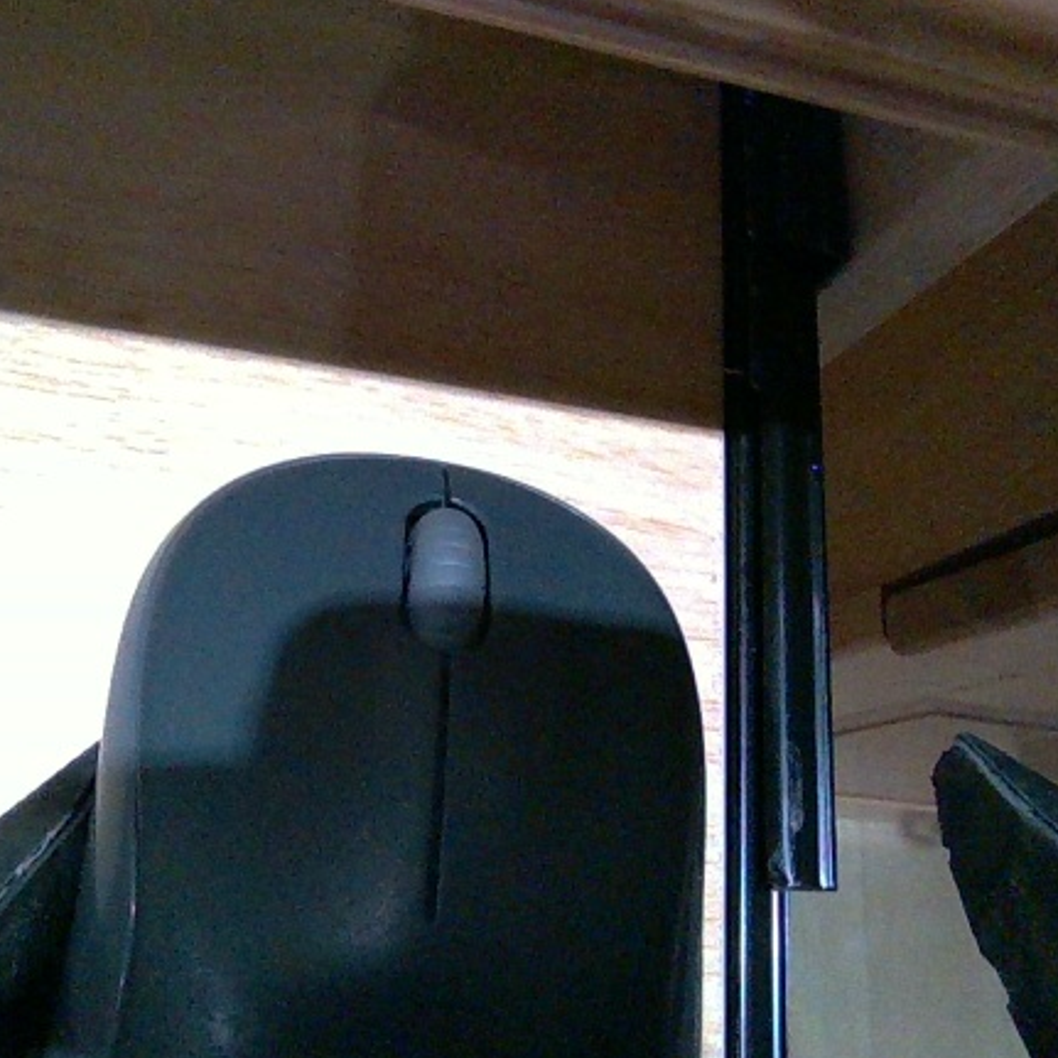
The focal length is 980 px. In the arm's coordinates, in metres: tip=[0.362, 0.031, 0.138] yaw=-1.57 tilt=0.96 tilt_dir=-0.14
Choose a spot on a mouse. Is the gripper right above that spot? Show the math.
Mouse: pixel (401, 865)
Going straight down, the gripper lands at: (527, 776)
Offset right in the picture ≈ -0.015 m
Offset up in the picture ≈ -0.011 m
Picture right, in the arm's axes = (cos(yaw), sin(yaw)) = (cos(-1.57), sin(-1.57)) = (0.001, -1.000)
Picture up, in the arm's axes = (-sin(yaw), cos(yaw)) = (1.000, 0.001)
Move = offset right × picture right + offset up × picture up = -0.015 × (0.001, -1.000) + (-0.011) × (1.000, 0.001) = (-0.011, 0.015) m
Target = tip + move = (0.362, 0.031) + (-0.011, 0.015) = (0.351, 0.046) m
Length of the move = √((-0.011)² + 0.015²) = 0.019 m
Lined up (within 0.02 m)? 0.019 < 0.02, so yes
